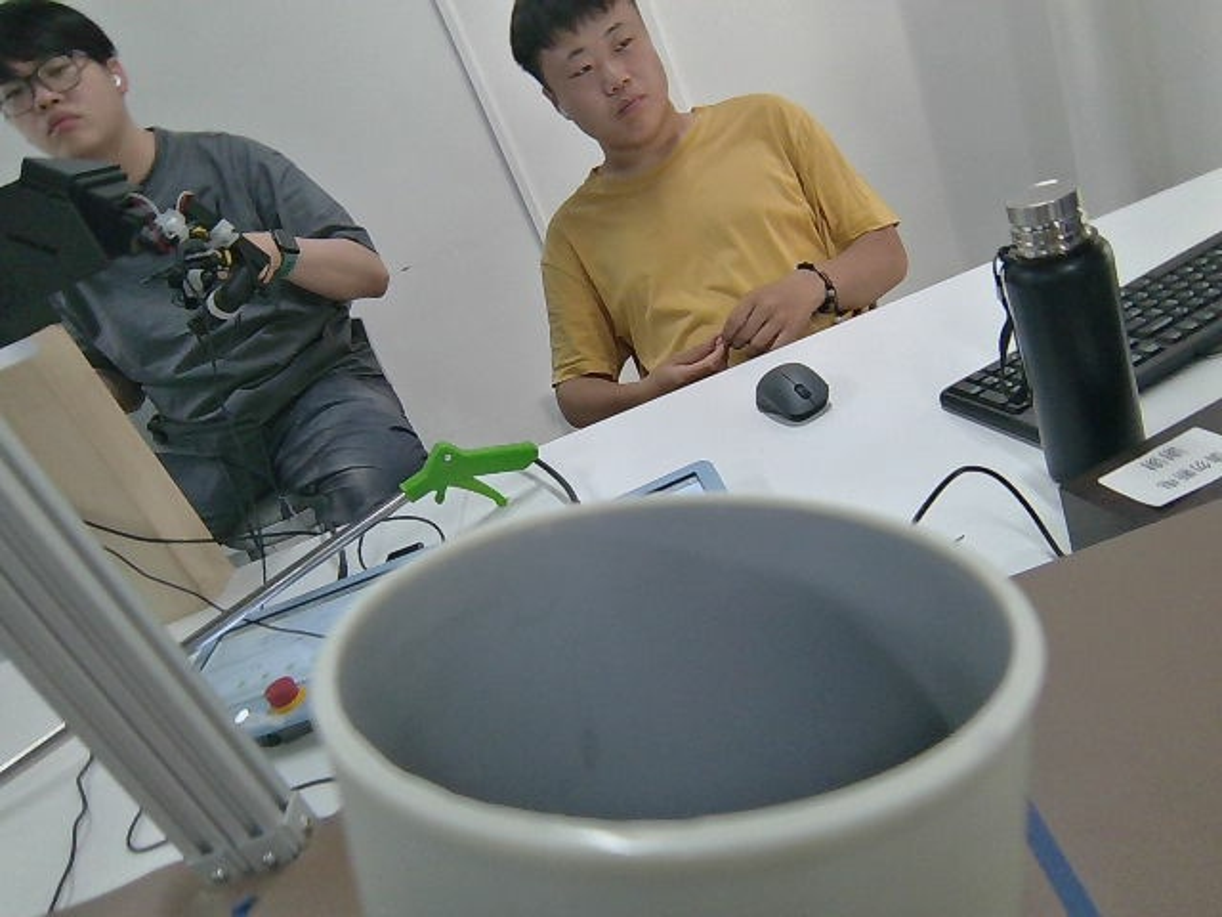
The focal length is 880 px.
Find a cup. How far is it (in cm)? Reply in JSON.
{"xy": [711, 705], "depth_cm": 14.9}
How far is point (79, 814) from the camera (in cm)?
85.0
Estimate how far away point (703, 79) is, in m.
2.147
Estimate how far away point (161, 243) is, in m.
1.030
